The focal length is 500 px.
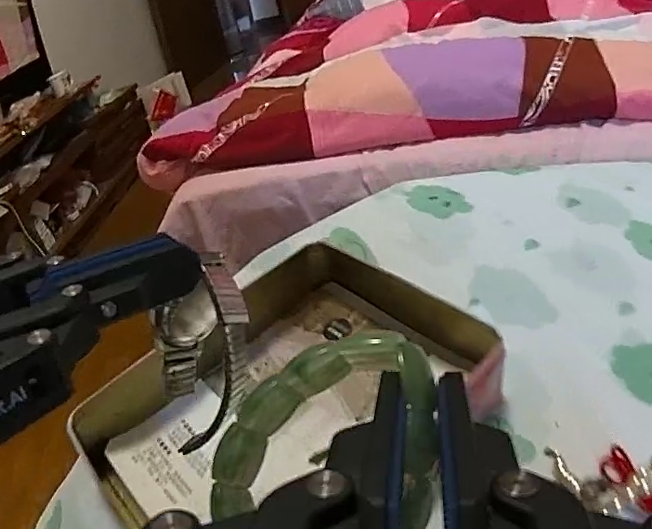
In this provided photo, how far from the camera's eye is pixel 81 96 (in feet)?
6.285

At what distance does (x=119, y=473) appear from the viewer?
0.248m

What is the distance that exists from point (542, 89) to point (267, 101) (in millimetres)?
516

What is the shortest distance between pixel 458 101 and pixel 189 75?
3135 mm

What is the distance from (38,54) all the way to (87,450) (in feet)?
7.468

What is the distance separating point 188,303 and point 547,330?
212mm

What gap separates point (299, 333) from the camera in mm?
325

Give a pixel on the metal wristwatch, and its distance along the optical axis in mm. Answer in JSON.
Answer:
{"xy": [183, 329], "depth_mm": 189}

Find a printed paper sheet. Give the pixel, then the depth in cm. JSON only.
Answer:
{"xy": [171, 455], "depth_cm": 26.3}

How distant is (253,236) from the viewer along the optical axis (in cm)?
91.7

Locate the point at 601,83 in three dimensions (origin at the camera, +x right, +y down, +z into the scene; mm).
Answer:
(481, -330, 750)

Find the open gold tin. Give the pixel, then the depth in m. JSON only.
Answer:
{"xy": [406, 292], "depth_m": 0.284}

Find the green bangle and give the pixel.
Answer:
(276, 406)

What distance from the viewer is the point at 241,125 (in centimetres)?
90.9

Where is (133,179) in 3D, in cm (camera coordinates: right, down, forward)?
(-92.6, -39.1, 222.9)

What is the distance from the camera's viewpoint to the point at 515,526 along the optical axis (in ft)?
0.224

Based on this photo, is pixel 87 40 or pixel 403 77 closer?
pixel 403 77

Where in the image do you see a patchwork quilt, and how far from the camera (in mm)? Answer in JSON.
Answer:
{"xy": [512, 65], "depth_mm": 787}

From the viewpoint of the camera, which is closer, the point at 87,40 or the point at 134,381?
the point at 134,381

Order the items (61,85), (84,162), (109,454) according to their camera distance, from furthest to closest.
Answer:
(84,162)
(61,85)
(109,454)

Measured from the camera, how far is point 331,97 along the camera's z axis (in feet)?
2.842

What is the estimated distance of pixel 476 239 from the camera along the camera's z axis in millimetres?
361
